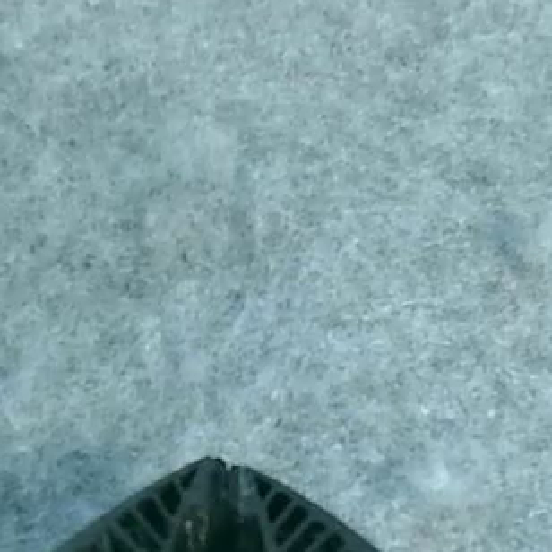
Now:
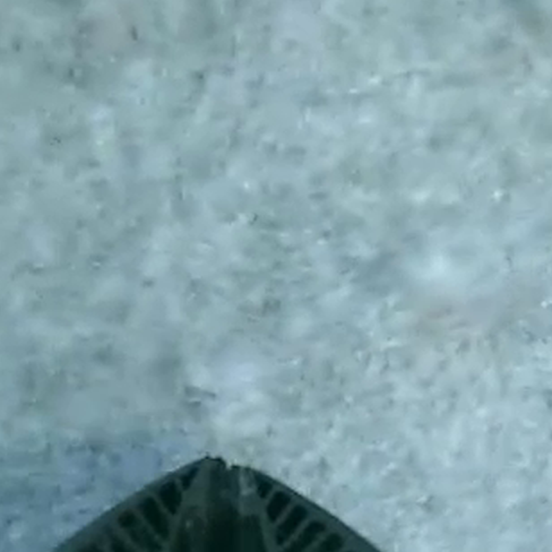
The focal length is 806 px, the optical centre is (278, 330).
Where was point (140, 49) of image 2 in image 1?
[190, 271]
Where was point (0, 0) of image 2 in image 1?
[76, 224]
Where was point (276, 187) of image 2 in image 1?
[299, 395]
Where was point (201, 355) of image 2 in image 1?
hidden
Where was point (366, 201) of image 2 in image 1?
[376, 412]
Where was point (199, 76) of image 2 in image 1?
[238, 296]
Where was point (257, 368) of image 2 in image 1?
out of view
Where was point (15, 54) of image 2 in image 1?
[83, 269]
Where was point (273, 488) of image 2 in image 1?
on the gripper
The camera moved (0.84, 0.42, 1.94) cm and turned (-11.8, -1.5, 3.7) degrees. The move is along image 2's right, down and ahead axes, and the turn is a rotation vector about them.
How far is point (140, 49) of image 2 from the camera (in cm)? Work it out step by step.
Match in image 1: (190, 271)
Lens distortion: small
Without the rotation = (190, 271) rotated by (11.8, 1.5, -3.7) degrees = (199, 105)
Shift in x = 199 - 140 = 59 px
Pixels from centre = 199 - 278 = -79 px
Depth = (focal length * move right - pixels from centre * move ahead) / shift = (806 * 0.84 - (-79) * 1.94) / 59 = (677.04 - (-153.26)) / 59 = 830.3 / 59 = 14.1 cm
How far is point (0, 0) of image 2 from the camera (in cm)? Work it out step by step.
Match in image 1: (76, 224)
Lens distortion: small
Without the rotation = (76, 224) rotated by (11.8, 1.5, -3.7) degrees = (77, 63)
Shift in x = 77 - 0 = 77 px
Pixels from centre = 77 - 278 = -201 px
Depth = (focal length * move right - pixels from centre * move ahead) / shift = (806 * 0.84 - (-201) * 1.94) / 77 = (677.04 - (-389.94)) / 77 = 1066.98 / 77 = 13.9 cm
